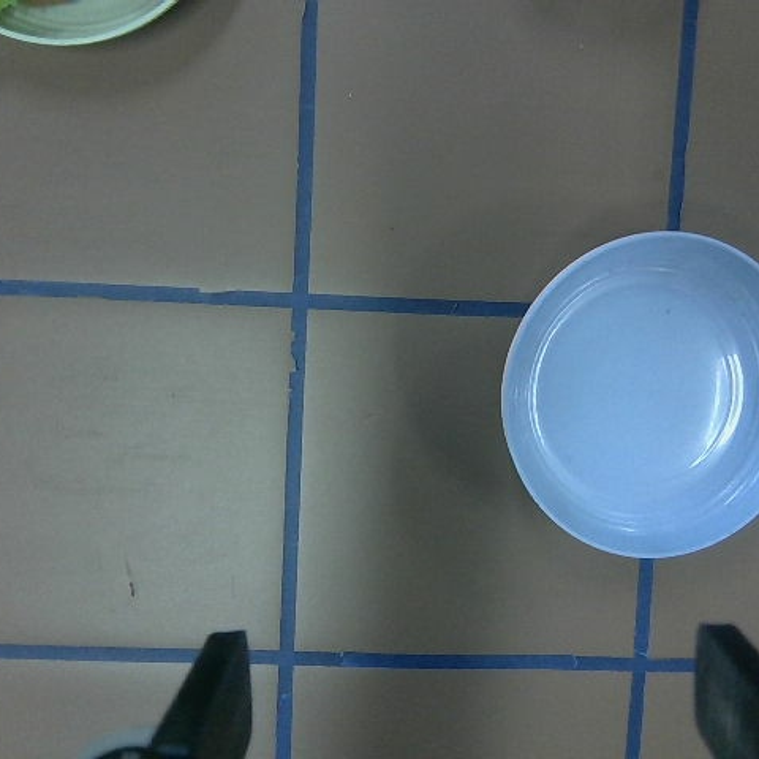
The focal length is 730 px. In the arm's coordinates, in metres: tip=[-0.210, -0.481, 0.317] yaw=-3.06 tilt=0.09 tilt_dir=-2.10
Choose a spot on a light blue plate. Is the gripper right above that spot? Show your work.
Light blue plate: pixel (657, 391)
Going straight down, the gripper lands at: (407, 451)
Gap right in the picture: about 0.167 m
Gap up in the picture: about 0.037 m
Picture right, in the arm's axes = (cos(yaw), sin(yaw)) = (cos(-3.06), sin(-3.06)) = (-0.997, -0.082)
Picture up, in the arm's axes = (-sin(yaw), cos(yaw)) = (0.082, -0.997)
Move = gap right * picture right + gap up * picture up = 0.167 * (-0.997, -0.082) + 0.037 * (0.082, -0.997) = (-0.163, -0.051) m
New position = tip + move = (-0.210, -0.481) + (-0.163, -0.051) = (-0.373, -0.532) m
Distance to move = sqrt((-0.163)^2 + (-0.051)^2) = 0.171 m
Lined up (within 0.02 m)? 0.171 >= 0.02, so no
